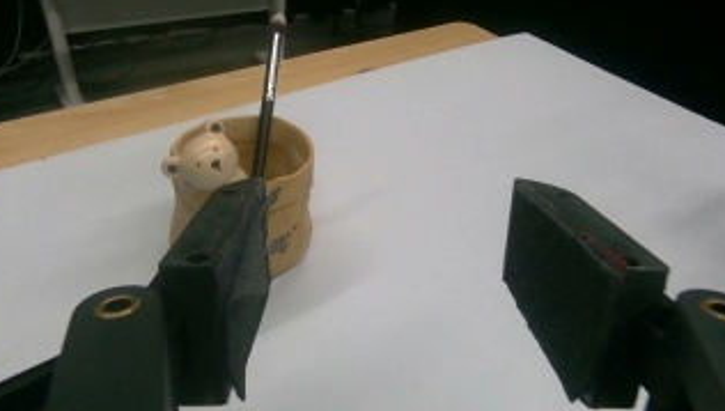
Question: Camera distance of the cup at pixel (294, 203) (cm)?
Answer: Somewhere near 27.4cm.

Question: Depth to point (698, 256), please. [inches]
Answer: Point (698, 256) sits about 14.9in away.

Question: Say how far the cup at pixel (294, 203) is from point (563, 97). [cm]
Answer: roughly 39.5cm

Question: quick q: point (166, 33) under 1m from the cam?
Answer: no

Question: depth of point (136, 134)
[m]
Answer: 0.430m, roughly.

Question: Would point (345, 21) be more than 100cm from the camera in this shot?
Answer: yes

